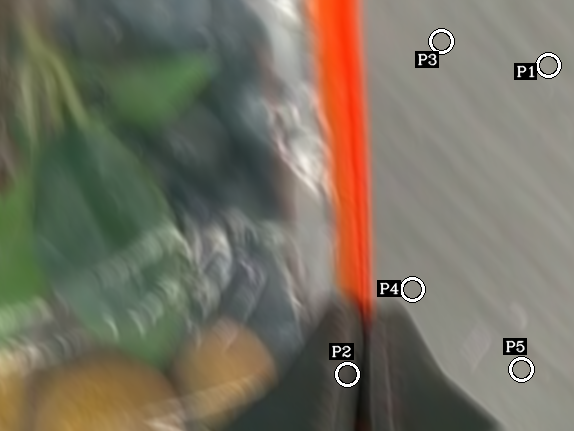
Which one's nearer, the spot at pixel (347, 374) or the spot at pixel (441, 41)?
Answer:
The spot at pixel (347, 374).
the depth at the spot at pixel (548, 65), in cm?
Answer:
About 40.2 cm.
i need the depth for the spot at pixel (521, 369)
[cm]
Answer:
About 38.4 cm.
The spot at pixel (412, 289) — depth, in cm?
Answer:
About 37.7 cm.
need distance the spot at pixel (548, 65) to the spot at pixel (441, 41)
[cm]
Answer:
About 5.4 cm.
